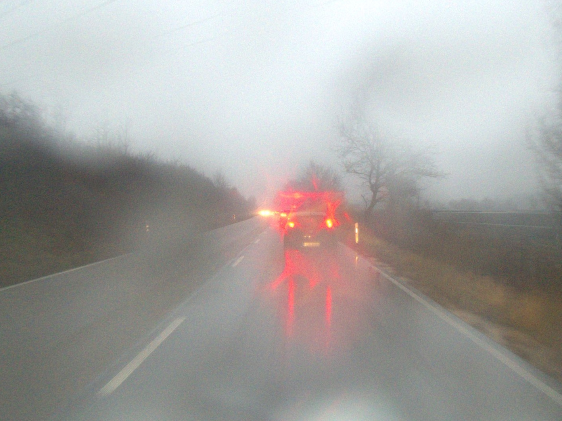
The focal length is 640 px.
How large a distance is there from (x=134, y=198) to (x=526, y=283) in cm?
2862

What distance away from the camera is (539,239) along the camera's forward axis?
20040mm

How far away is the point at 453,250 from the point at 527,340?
51.8ft

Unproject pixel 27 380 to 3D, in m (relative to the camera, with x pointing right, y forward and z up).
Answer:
(-2.29, 5.95, -1.47)

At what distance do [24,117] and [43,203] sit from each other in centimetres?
333

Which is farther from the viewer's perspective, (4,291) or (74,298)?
(4,291)

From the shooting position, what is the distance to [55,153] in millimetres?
29676

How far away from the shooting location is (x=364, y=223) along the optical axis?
28938 millimetres

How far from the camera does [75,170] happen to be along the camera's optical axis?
3141 centimetres

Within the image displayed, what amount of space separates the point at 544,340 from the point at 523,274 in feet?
41.9

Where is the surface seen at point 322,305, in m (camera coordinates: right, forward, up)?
(1.20, 18.57, -2.62)

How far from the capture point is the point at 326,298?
18.6 metres

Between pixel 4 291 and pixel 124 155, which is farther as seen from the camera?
pixel 124 155

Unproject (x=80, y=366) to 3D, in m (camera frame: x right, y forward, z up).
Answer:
(-2.00, 6.53, -1.49)

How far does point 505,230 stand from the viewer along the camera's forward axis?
21436 millimetres

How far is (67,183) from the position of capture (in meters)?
31.0

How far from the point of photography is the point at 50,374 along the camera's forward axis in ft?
20.8

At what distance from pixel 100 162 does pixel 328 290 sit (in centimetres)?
2157

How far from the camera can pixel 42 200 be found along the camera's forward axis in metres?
27.0

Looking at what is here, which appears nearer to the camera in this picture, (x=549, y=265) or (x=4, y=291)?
(x=4, y=291)

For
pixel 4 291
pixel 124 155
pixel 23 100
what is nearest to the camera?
pixel 4 291

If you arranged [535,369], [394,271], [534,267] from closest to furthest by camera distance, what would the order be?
[535,369] < [394,271] < [534,267]

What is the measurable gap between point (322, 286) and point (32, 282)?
7.99 meters
